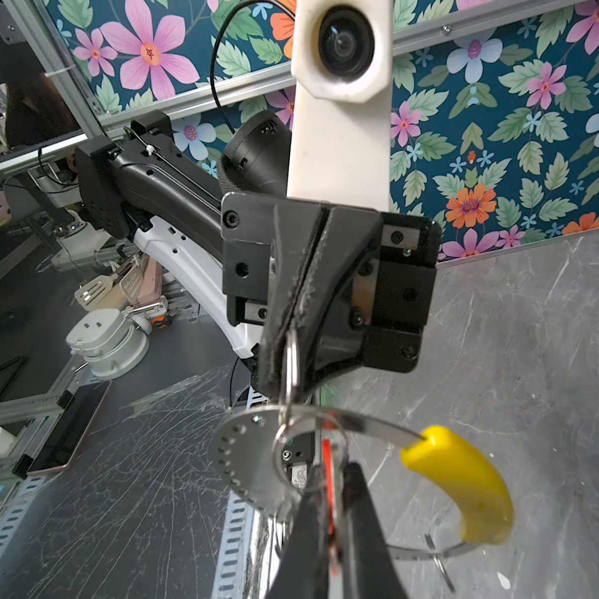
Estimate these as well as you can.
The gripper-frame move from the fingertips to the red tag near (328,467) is 0 mm to the left, 10 mm up and 3 mm back.
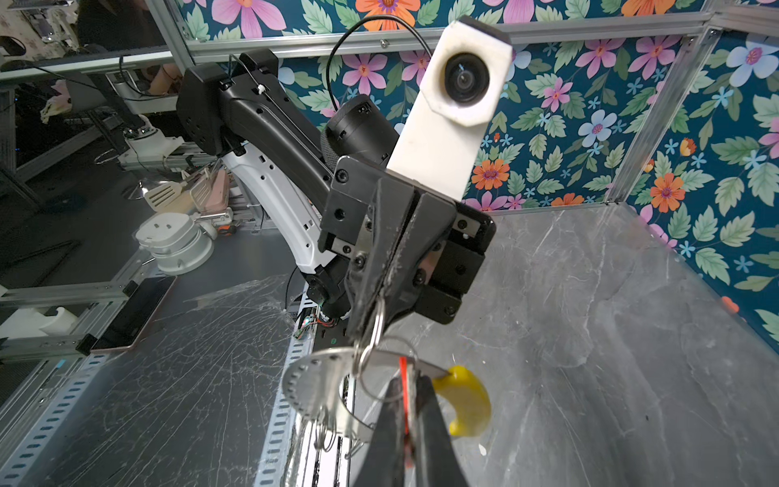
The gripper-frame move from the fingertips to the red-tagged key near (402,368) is 1 mm to the left, 9 mm up and 1 mm forward.
